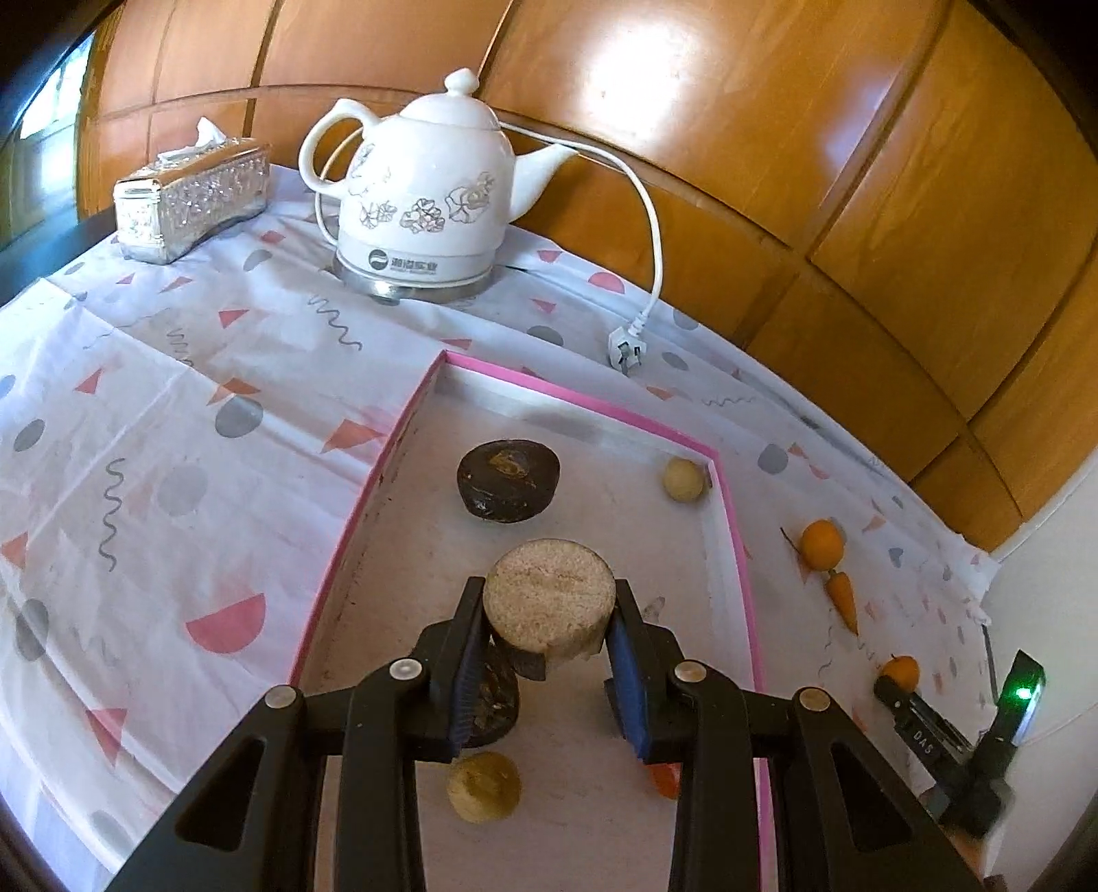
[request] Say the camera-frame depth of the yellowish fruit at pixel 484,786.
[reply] The yellowish fruit at pixel 484,786 has a depth from the camera of 10.6 centimetres.
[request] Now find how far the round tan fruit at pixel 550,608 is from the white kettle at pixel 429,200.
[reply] Measured point to point, the white kettle at pixel 429,200 and the round tan fruit at pixel 550,608 are 28.4 centimetres apart.
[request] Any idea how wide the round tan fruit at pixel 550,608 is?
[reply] The physical width of the round tan fruit at pixel 550,608 comes out to 3.3 centimetres.
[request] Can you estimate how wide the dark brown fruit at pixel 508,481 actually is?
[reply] Width-wise, the dark brown fruit at pixel 508,481 comes in at 4.6 centimetres.
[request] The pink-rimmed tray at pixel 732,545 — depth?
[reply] The distance from the camera to the pink-rimmed tray at pixel 732,545 is 21.5 centimetres.
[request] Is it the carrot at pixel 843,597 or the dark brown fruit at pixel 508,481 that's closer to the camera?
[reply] When the carrot at pixel 843,597 and the dark brown fruit at pixel 508,481 are compared by distance to the camera, the closer is the dark brown fruit.
